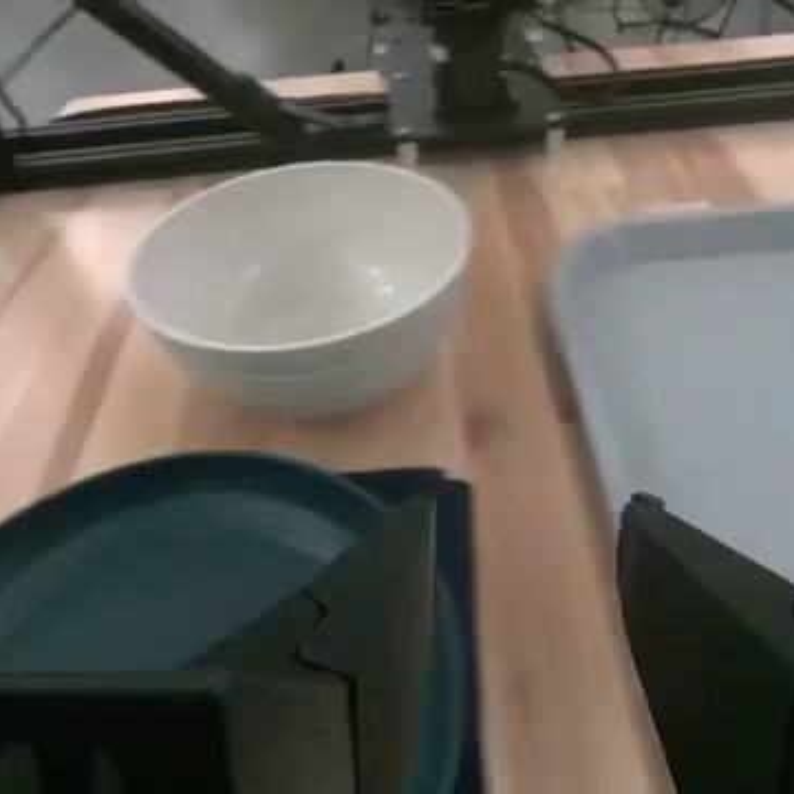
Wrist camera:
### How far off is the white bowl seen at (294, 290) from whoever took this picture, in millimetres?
That's 370 millimetres.

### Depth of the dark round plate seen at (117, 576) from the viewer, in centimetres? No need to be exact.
It's roughly 26 centimetres from the lens.

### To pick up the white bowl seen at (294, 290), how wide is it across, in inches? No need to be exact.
I'd put it at 5 inches.

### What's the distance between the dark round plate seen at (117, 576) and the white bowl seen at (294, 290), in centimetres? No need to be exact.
Estimated: 17 centimetres.

